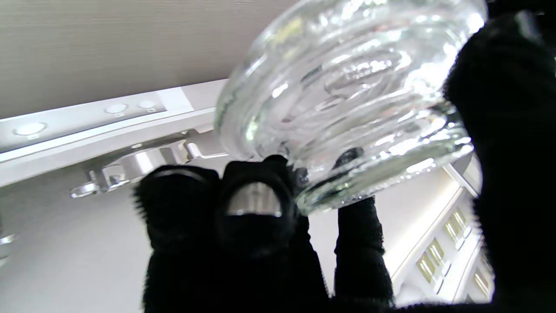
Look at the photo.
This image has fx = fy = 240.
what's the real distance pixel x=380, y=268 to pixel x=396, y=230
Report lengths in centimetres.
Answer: 39.9 centimetres.
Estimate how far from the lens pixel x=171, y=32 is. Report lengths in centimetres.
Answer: 31.1 centimetres.
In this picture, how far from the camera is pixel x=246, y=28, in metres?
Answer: 0.376 metres.
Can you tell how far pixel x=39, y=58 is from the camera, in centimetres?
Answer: 25.4 centimetres.
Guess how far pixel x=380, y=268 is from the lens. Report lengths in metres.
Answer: 0.114 metres.
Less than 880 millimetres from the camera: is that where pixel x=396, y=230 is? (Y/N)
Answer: Y.
